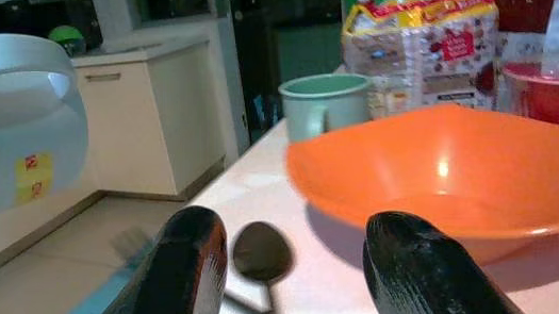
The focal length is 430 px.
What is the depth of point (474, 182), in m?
0.299
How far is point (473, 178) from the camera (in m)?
0.300
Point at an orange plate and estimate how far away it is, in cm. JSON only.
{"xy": [429, 159], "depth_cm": 31.8}
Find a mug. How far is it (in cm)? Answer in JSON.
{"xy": [321, 103], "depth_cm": 35.1}
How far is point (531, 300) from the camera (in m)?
0.215
